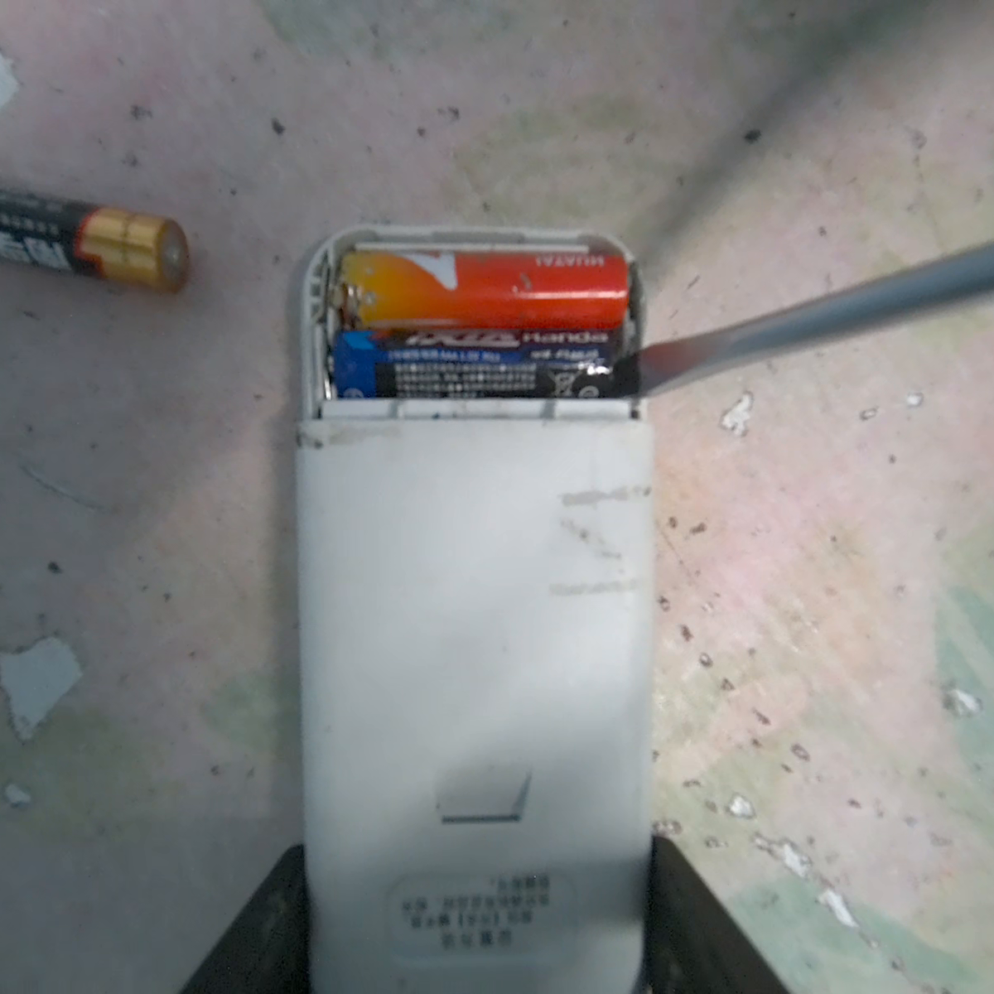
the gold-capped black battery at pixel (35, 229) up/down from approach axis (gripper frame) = Up: 3.5 inches.
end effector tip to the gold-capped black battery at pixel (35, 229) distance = 4.6 inches.
